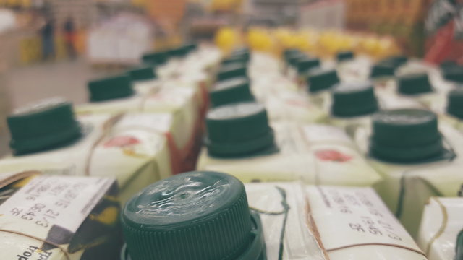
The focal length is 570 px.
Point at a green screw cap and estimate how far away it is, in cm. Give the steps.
Pixel: (43, 127)
Endpoints: (11, 135), (75, 119)
Span in pixels = √((75 − 11)² + (135 − 119)²) = 66 px
Real span ≈ 3.2 cm
Depth = focal length × real span ÷ span in pixels = 570 × 3.2 ÷ 66 = 27.6 cm
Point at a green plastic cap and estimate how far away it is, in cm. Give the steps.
Pixel: (406, 136)
Endpoints: (372, 136), (440, 136)
Span in pixels = 440 − 372 = 68 px
Real span ≈ 3.2 cm
Depth = focal length × real span ÷ span in pixels = 570 × 3.2 ÷ 68 = 26.8 cm
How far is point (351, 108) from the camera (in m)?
0.332
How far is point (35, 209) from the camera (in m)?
0.210
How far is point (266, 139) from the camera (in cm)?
27.0
